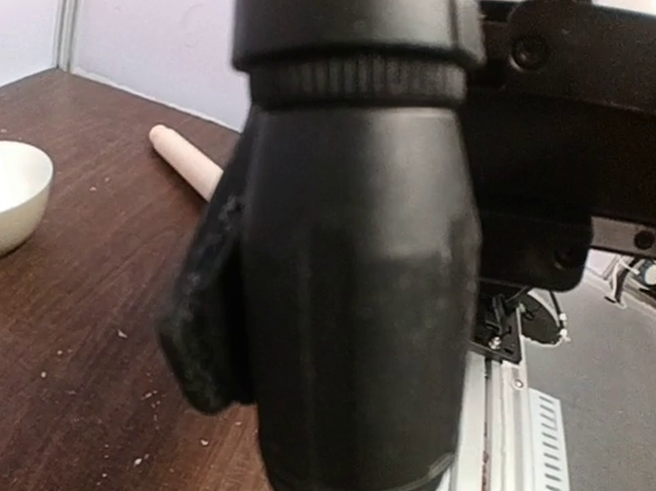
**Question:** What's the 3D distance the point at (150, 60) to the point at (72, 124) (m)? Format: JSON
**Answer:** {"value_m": 0.221}

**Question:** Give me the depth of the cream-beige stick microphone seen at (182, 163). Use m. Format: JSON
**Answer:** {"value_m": 0.482}

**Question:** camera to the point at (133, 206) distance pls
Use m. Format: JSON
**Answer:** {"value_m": 0.428}

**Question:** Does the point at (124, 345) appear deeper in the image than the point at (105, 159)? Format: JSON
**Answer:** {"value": false}

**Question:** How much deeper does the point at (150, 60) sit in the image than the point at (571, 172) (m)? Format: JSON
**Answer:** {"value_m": 0.591}

